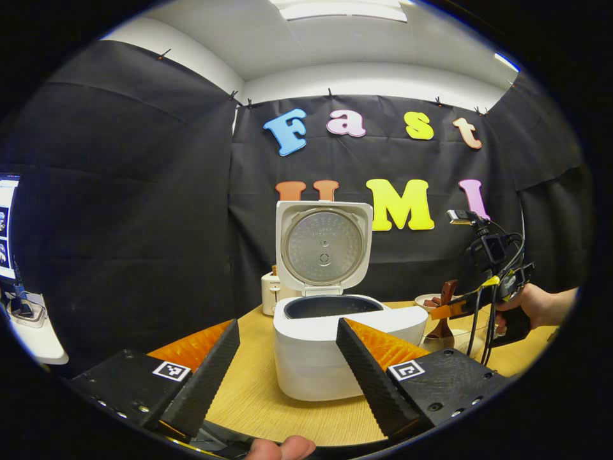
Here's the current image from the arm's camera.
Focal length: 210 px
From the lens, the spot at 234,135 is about 41 inches away.
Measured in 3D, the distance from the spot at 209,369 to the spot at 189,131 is 40 inches.
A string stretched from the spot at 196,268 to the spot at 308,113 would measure 44 inches.
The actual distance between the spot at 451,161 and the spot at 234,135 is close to 50 inches.
